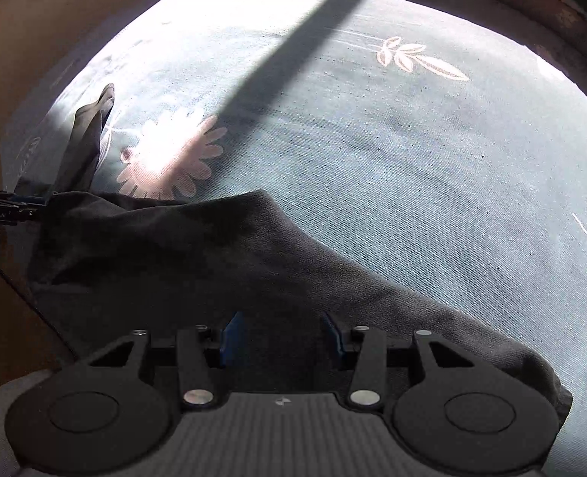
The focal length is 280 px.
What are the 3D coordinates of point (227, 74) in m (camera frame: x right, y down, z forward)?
(-0.079, -0.204, 0.301)

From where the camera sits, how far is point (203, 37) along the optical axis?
35.9 centimetres

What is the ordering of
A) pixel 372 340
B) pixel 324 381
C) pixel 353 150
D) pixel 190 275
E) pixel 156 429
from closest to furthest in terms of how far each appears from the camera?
pixel 156 429, pixel 372 340, pixel 324 381, pixel 190 275, pixel 353 150

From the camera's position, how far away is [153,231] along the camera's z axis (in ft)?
0.672

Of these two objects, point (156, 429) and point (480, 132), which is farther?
point (480, 132)

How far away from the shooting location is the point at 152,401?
1.95 inches

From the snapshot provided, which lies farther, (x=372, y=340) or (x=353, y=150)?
(x=353, y=150)

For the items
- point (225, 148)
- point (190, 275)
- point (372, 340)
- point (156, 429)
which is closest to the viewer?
point (156, 429)

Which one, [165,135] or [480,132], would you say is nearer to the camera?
[480,132]

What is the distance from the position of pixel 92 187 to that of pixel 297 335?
308 millimetres

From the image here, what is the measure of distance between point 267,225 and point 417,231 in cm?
10.7

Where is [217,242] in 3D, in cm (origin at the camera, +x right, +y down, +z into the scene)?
(-5.7, 0.3, 20.6)

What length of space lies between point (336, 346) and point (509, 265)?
159mm

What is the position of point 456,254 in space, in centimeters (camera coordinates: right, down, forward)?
(11.4, 1.0, 17.3)

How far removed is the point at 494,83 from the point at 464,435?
13.98 inches

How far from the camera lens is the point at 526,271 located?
15.7cm

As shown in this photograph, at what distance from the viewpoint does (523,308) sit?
0.495 feet

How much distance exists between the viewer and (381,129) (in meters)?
0.227

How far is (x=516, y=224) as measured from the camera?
172 mm

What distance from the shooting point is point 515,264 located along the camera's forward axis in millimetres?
161

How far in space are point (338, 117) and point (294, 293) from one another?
6.47 inches

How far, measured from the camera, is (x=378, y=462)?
0.037 m

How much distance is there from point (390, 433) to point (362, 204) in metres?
0.173
